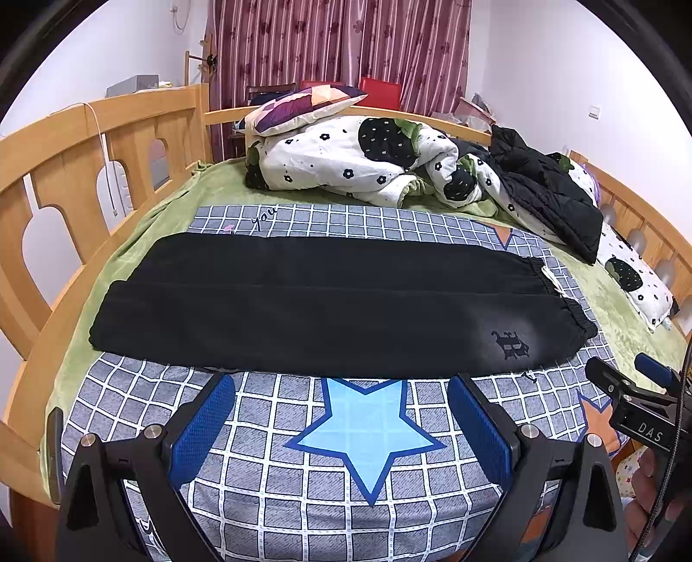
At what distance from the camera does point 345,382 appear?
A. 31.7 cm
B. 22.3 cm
A. 31.7 cm

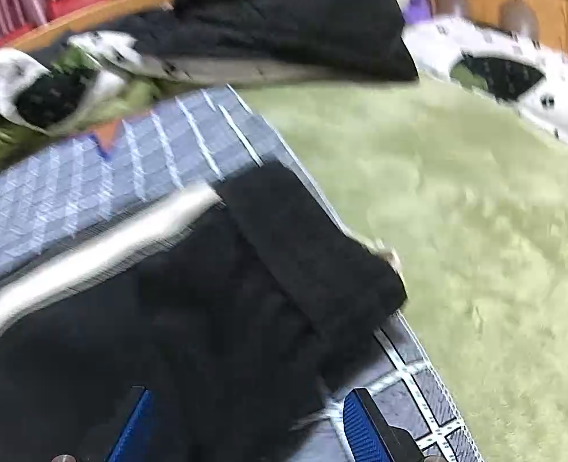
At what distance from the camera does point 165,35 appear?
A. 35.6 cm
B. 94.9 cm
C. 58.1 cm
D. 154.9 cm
C. 58.1 cm

